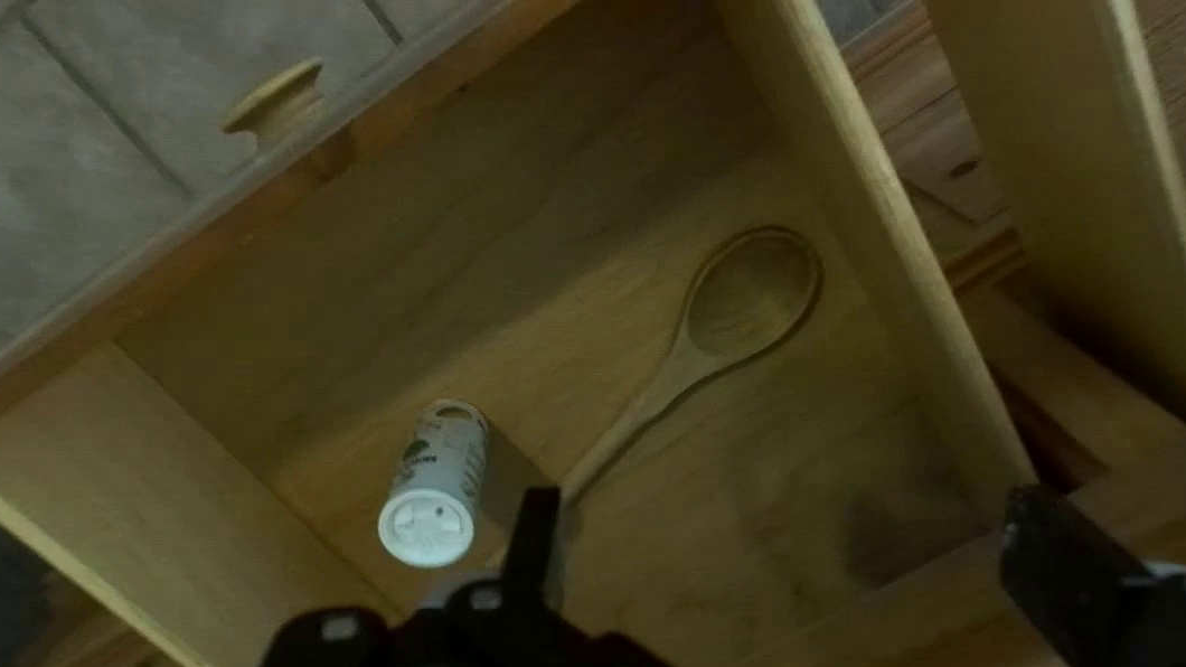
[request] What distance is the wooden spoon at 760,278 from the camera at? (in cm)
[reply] I'd say 41.6 cm.
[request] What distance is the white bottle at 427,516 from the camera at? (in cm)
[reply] I'd say 36.5 cm.
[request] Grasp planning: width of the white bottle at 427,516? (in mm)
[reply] Maybe 37 mm.
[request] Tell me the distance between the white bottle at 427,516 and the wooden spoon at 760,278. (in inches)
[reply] Close to 7.9 in.
